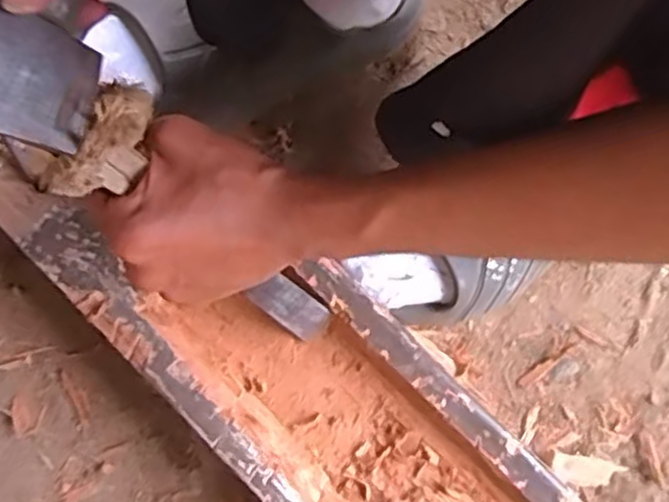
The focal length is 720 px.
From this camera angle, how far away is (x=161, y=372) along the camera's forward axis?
437 millimetres

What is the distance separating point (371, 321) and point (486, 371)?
108mm

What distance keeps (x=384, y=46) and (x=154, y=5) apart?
0.589 ft

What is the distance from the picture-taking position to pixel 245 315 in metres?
0.476

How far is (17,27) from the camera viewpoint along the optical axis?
0.306 metres

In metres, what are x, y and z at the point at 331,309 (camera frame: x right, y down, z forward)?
(-0.003, 0.038, 0.460)

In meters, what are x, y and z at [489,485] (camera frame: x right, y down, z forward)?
(0.095, 0.144, 0.446)

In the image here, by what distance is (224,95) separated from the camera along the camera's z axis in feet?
1.561

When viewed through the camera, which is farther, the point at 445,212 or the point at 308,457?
the point at 308,457

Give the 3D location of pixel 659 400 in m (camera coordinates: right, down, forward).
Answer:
(0.225, 0.104, 0.509)

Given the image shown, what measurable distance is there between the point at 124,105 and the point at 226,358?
0.196m

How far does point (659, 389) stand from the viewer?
51.1 centimetres

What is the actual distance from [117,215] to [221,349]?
145 millimetres

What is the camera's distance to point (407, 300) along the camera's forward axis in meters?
0.492

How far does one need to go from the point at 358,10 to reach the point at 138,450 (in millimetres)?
333

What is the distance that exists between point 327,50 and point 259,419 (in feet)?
0.849

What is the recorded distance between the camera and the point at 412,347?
1.484 feet

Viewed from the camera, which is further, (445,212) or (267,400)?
(267,400)

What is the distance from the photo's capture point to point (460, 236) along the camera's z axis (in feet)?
1.058

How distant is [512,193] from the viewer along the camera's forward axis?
0.990ft
